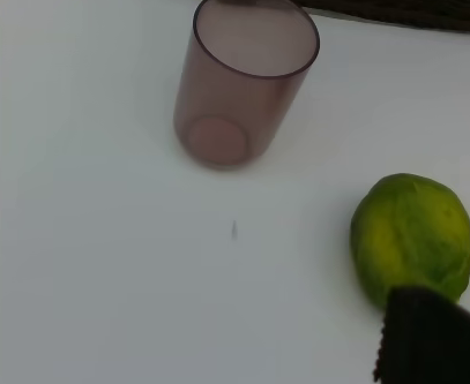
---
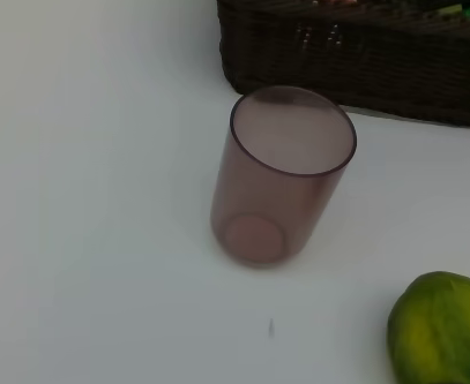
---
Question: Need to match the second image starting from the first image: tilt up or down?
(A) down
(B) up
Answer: (B) up

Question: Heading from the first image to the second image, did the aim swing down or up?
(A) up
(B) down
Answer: (A) up

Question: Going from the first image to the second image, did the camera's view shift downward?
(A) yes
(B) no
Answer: (B) no

